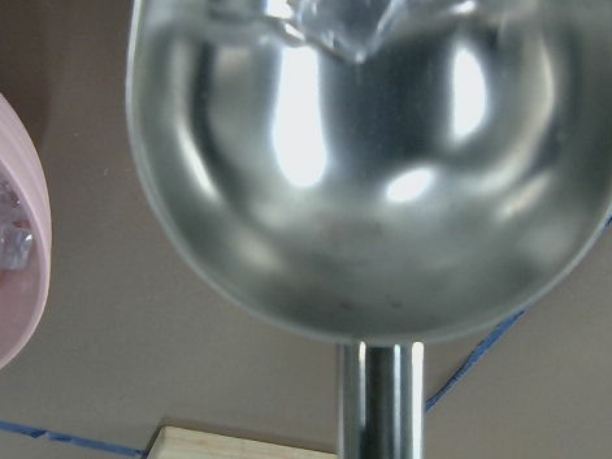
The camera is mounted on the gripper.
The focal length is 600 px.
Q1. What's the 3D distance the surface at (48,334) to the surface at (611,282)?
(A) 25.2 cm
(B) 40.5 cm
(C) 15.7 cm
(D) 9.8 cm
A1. B

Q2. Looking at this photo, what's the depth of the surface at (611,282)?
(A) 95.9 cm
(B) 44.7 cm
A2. B

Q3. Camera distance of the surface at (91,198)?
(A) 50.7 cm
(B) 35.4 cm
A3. B

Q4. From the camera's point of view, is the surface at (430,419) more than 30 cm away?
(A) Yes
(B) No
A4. A

